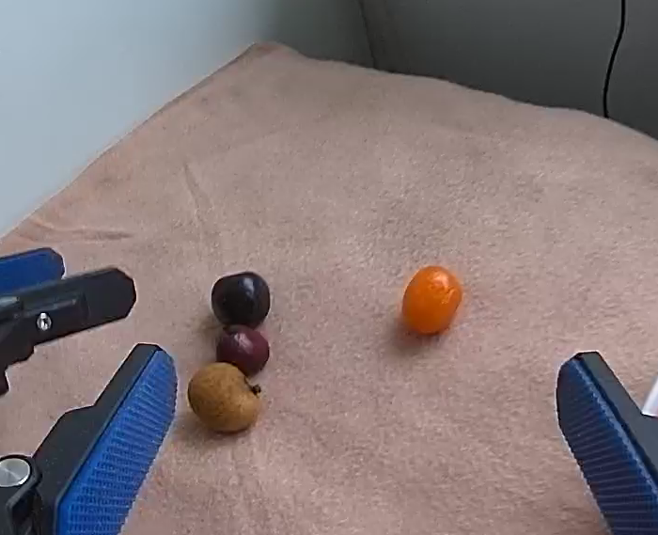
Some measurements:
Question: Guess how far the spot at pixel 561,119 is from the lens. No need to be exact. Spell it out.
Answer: Three hundred eight millimetres

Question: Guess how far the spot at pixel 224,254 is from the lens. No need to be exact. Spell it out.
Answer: Three hundred six millimetres

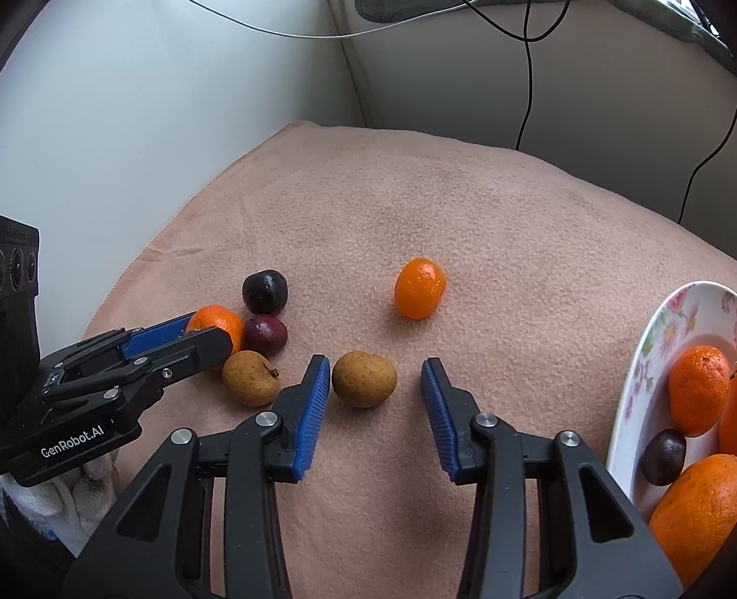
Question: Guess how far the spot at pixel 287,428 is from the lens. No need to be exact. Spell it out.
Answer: Seventy-five millimetres

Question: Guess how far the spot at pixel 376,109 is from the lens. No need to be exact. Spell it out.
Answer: Three hundred eighty-nine millimetres

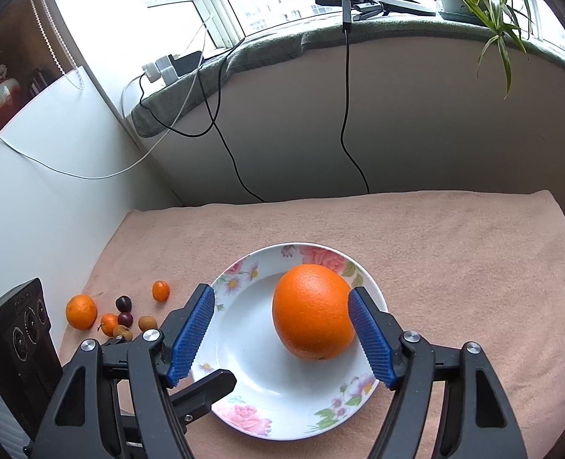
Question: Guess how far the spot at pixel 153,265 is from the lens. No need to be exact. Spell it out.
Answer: Three hundred thirty-one millimetres

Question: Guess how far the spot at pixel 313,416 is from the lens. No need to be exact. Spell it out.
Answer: One hundred thirty millimetres

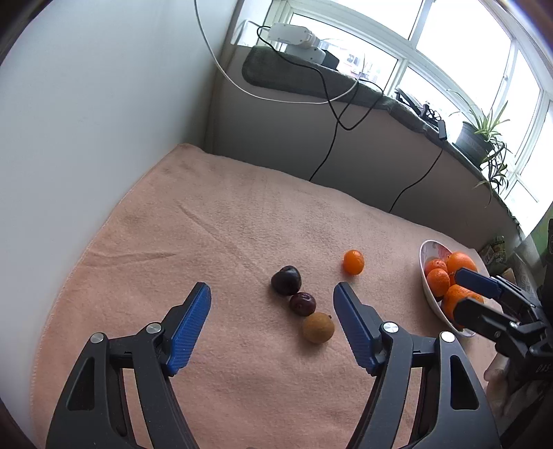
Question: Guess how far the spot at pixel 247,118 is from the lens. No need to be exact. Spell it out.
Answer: Four hundred five millimetres

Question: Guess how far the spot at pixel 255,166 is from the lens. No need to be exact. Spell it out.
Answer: Three hundred twenty-four millimetres

